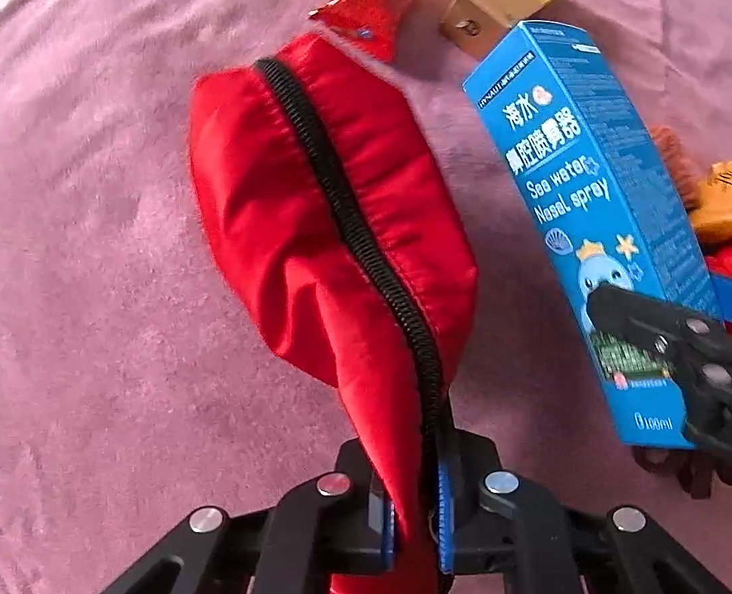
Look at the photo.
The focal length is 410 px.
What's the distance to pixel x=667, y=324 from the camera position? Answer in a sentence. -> The distance from the camera to pixel x=667, y=324 is 97 mm.
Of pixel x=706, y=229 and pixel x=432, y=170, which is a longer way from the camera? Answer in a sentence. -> Of pixel x=706, y=229 and pixel x=432, y=170, the more remote from the camera is pixel x=706, y=229.
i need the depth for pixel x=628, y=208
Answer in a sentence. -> Pixel x=628, y=208 sits 116 mm from the camera.
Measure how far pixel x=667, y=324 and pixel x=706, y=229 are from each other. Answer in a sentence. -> The vector from pixel x=667, y=324 to pixel x=706, y=229 has a length of 149 mm.
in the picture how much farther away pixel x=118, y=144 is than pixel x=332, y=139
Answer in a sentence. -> The distance from the camera to pixel x=118, y=144 exceeds that to pixel x=332, y=139 by 41 mm.
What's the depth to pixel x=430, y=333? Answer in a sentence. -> The depth of pixel x=430, y=333 is 103 mm.
